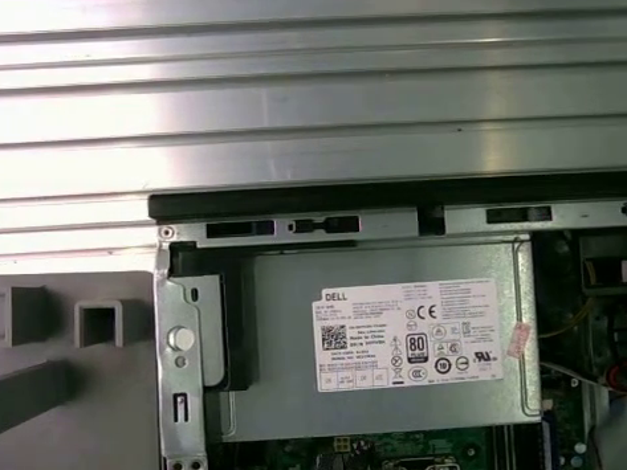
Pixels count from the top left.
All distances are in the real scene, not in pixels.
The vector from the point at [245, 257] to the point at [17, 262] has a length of 24.1 cm.
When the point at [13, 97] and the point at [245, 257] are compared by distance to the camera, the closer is the point at [245, 257].
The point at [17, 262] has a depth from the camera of 37.1 cm.
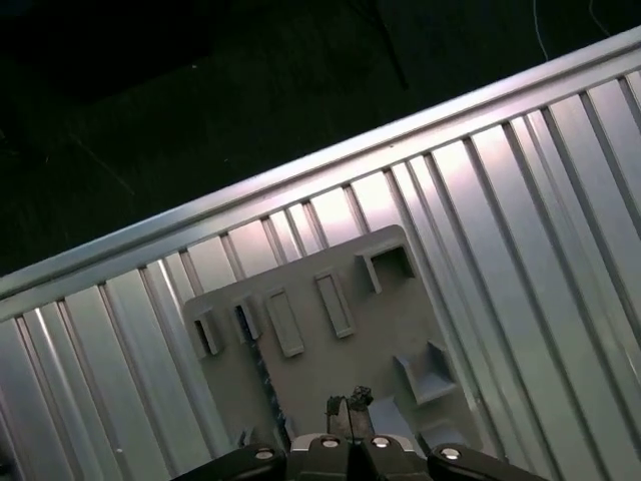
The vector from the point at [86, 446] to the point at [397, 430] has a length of 27.5 cm.
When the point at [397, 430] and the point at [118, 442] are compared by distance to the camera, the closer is the point at [397, 430].
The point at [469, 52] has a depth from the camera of 118.7 cm.
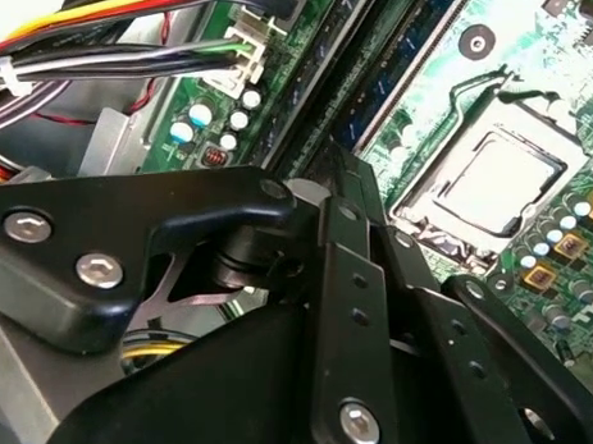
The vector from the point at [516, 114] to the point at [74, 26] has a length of 14.0 cm.
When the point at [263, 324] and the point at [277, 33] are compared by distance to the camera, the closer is the point at [263, 324].
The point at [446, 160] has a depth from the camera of 18.3 cm.
